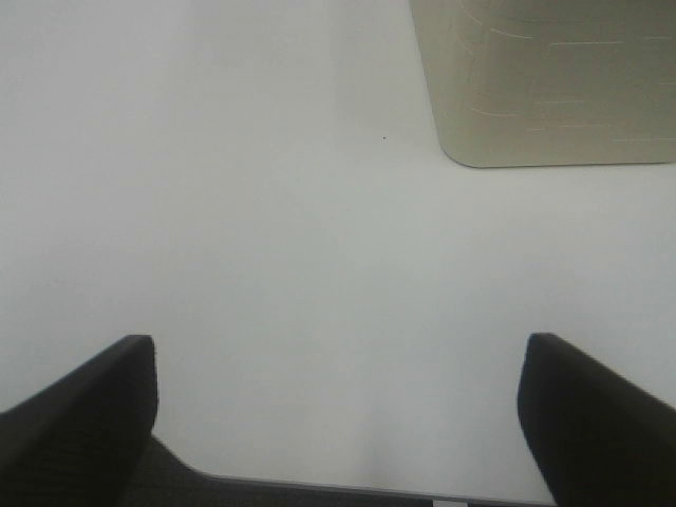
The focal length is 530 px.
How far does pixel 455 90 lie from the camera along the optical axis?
377 mm

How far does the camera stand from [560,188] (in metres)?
0.415

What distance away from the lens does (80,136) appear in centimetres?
43.8

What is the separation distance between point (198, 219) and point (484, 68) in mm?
227

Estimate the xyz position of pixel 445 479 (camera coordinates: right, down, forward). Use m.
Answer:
(0.061, 0.138, 0.301)

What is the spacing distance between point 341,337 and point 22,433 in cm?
27.6

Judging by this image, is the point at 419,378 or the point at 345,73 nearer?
the point at 419,378

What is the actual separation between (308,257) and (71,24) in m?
0.351

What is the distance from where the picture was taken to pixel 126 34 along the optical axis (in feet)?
1.670

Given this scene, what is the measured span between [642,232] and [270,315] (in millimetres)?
277

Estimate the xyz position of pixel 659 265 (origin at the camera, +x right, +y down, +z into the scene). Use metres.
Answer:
(0.227, 0.021, 0.377)

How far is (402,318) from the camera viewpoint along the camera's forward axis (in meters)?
0.354

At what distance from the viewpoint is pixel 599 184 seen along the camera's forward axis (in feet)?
1.369

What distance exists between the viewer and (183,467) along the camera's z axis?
304 mm

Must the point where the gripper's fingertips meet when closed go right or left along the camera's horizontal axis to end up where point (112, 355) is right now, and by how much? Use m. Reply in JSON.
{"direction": "left", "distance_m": 0.044}

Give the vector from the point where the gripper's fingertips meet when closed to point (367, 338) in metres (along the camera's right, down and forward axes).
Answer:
(0.019, 0.036, 0.226)

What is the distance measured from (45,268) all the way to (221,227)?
12.2cm

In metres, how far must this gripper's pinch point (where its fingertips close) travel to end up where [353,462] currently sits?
0.210

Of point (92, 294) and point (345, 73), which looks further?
point (345, 73)

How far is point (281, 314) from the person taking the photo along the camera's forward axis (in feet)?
1.164

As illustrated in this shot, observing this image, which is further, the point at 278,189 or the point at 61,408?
the point at 278,189

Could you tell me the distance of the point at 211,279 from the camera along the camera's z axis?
0.369 m

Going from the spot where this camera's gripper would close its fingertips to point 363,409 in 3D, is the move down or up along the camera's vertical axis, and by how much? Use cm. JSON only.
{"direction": "down", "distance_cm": 7.4}

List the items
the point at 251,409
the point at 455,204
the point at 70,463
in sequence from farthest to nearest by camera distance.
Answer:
the point at 455,204 → the point at 251,409 → the point at 70,463

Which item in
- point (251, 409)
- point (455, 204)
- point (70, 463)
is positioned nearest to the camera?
point (70, 463)

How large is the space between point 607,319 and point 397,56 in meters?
0.292

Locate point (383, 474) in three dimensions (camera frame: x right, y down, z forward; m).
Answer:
(0.026, 0.136, 0.302)
